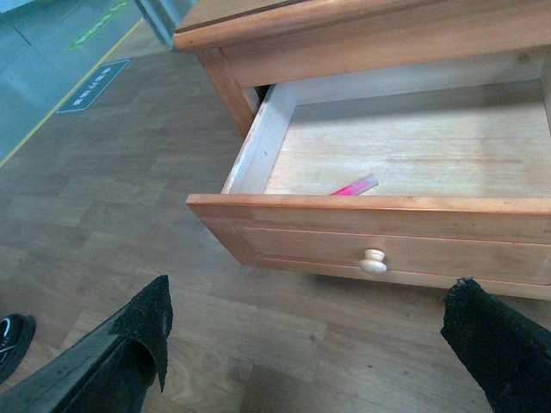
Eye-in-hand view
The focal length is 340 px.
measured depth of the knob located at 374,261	317 millimeters.
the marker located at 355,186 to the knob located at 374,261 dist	128 millimeters.
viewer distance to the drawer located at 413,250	308 millimeters.
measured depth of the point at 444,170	393 millimeters.
